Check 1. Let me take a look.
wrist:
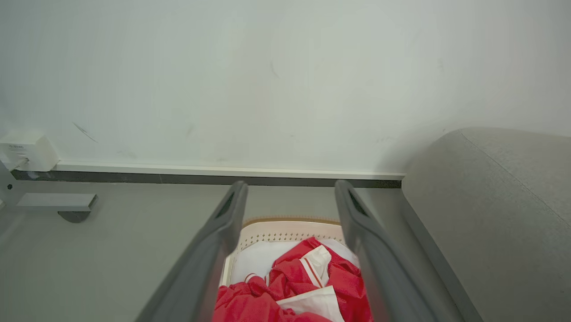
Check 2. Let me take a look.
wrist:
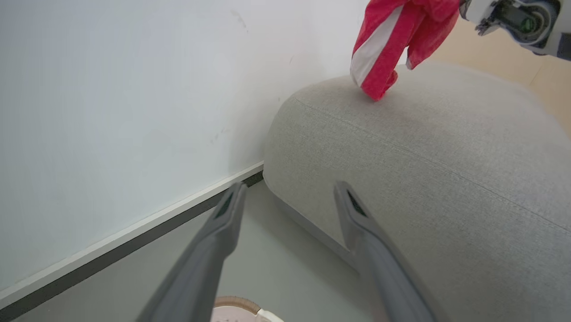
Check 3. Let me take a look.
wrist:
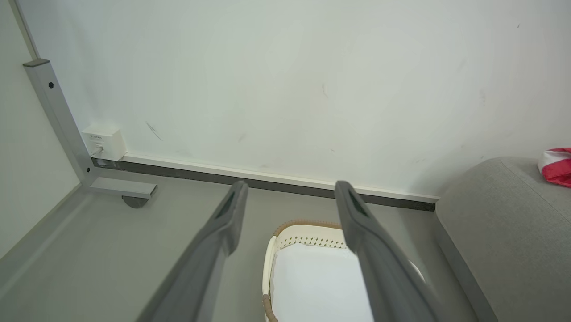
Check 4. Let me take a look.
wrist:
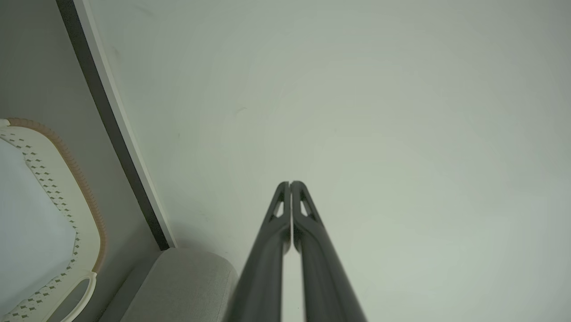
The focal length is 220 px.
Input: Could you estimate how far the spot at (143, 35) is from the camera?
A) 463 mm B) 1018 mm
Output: A
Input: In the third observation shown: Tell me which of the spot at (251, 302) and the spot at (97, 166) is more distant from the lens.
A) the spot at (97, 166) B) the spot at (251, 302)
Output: A
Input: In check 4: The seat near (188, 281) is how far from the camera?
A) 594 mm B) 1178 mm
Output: A
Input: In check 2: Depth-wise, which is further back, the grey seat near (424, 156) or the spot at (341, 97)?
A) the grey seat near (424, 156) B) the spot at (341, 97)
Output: B
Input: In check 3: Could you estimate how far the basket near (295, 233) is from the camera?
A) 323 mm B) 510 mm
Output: B
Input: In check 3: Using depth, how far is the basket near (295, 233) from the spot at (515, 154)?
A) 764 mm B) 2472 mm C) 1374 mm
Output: A
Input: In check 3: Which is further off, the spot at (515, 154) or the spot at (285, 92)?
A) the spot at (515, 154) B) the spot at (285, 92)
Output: A
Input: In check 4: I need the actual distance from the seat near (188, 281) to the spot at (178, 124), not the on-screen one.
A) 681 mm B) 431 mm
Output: B
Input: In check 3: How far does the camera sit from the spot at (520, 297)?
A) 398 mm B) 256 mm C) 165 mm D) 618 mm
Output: A
